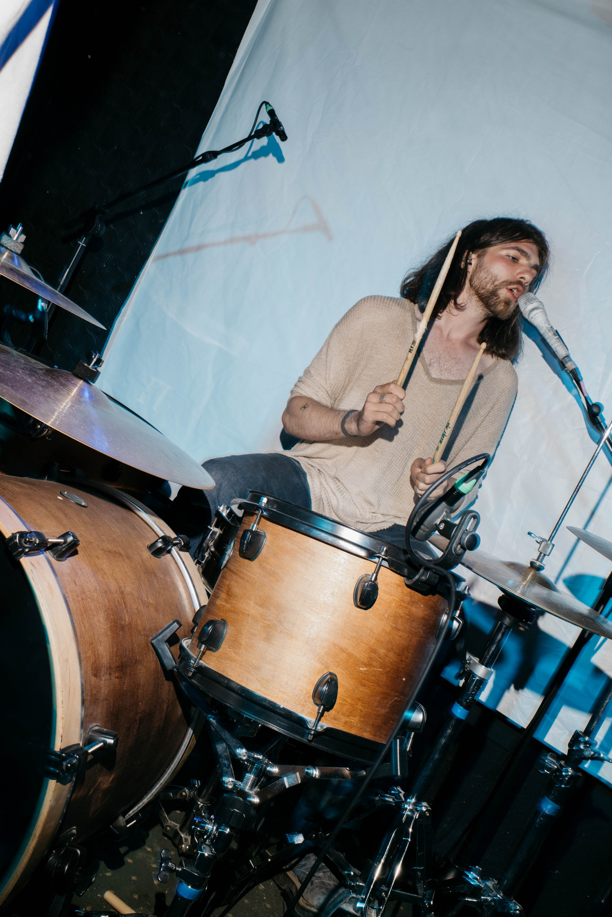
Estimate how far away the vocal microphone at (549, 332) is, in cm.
149.0
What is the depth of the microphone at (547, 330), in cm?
149.0
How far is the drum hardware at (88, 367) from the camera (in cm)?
110.0
